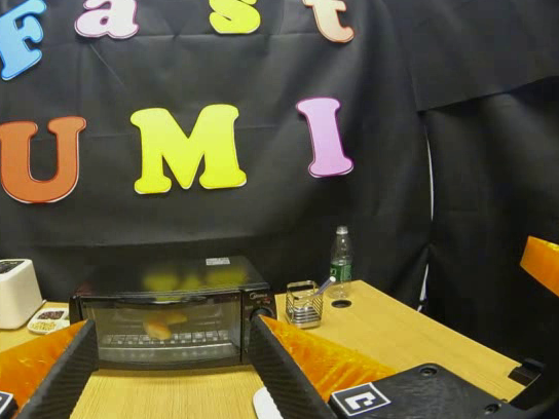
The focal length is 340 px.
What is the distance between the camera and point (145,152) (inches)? ~35.9 in.
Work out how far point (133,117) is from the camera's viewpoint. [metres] ~0.898 m.
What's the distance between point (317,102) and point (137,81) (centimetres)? ~60.9 cm.
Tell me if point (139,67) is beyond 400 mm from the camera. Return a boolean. True
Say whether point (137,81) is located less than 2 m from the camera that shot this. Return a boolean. True
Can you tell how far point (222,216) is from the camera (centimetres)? ~99.0 cm.
